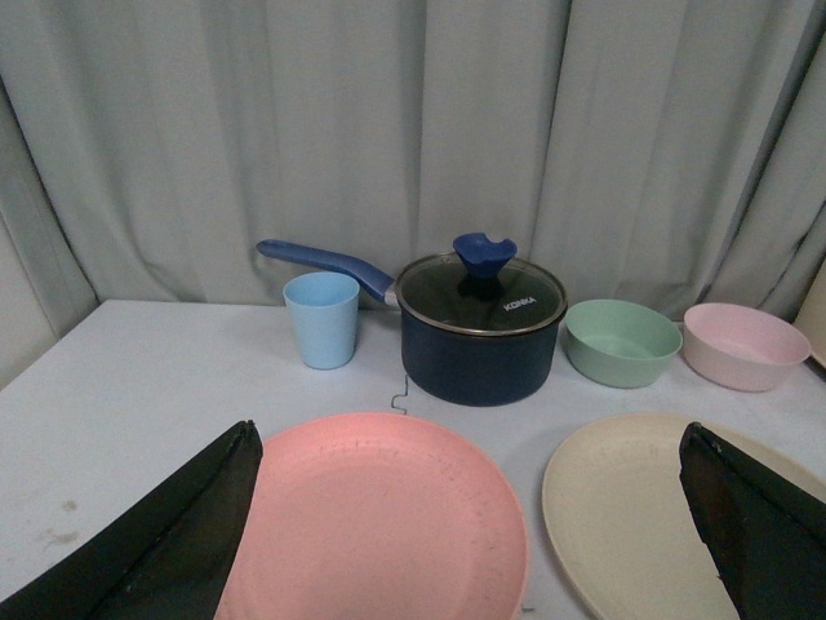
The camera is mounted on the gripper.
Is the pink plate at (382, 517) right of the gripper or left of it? Left.
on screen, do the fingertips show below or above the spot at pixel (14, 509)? Above.
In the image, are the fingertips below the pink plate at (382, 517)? No.
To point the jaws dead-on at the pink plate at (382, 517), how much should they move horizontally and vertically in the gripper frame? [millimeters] 31mm to the left, 254mm down.
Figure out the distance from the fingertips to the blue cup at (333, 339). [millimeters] Around 434mm.
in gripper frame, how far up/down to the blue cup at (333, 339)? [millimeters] 212mm down.
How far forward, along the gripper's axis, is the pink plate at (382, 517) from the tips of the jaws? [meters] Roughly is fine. Around 0.18m.
